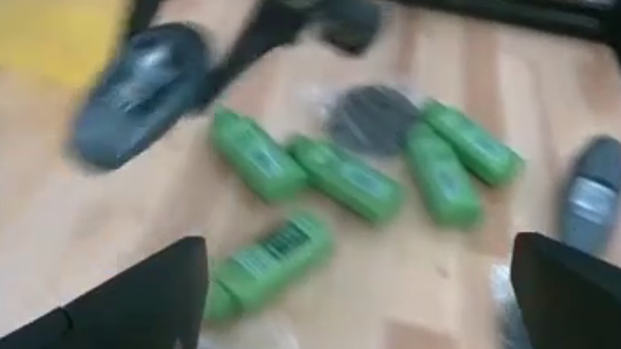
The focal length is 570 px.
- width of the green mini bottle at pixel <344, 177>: 3.5 cm.
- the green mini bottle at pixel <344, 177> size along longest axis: 10.1 cm.
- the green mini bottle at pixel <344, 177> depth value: 42.2 cm.
